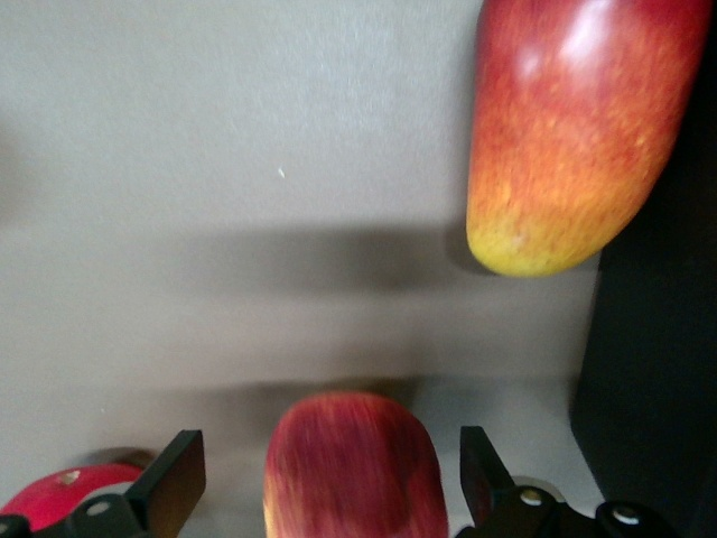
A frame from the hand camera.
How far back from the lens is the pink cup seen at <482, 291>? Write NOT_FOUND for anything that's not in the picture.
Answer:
NOT_FOUND
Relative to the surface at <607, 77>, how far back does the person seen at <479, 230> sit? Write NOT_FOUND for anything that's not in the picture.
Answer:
NOT_FOUND
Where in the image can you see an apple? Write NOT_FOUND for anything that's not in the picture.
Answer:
<353, 471>
